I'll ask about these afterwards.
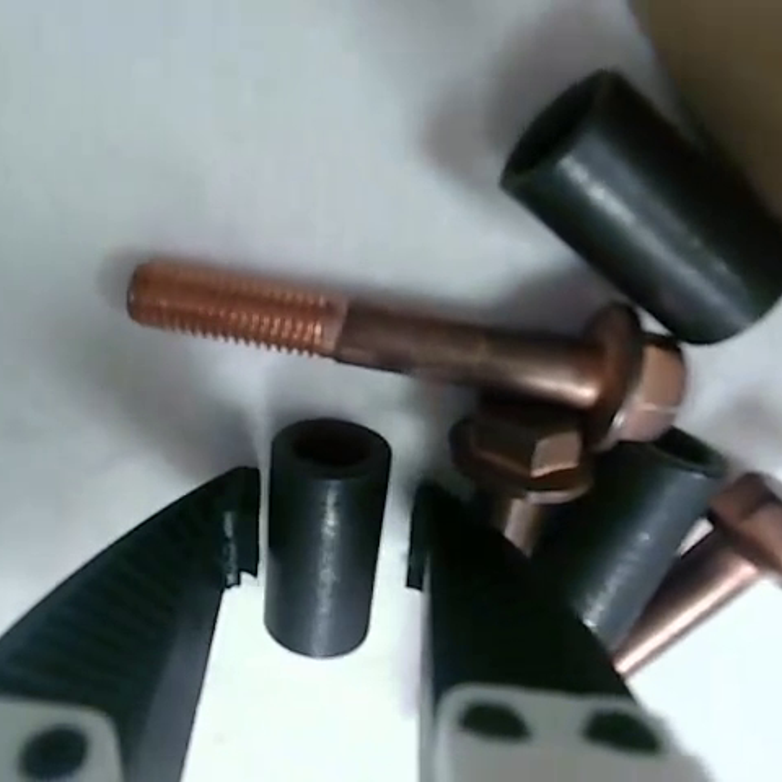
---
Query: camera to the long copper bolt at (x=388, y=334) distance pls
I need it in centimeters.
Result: 9.1 cm
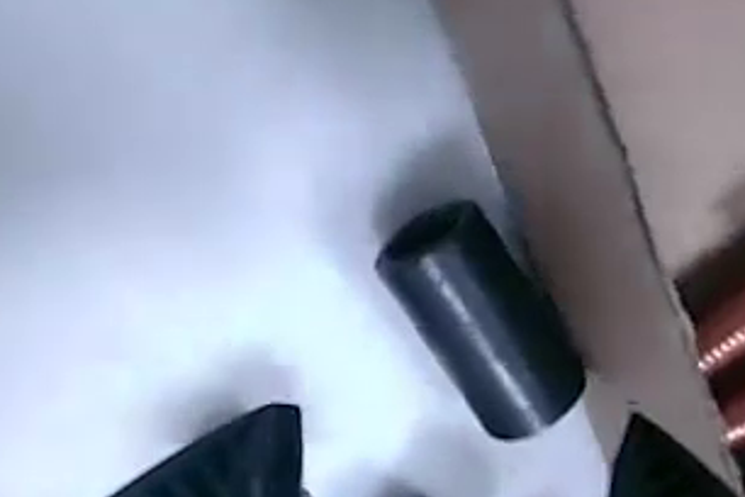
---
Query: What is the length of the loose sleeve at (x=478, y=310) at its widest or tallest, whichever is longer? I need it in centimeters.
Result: 3.7 cm
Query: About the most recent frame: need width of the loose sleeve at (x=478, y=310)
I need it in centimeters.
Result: 1.8 cm
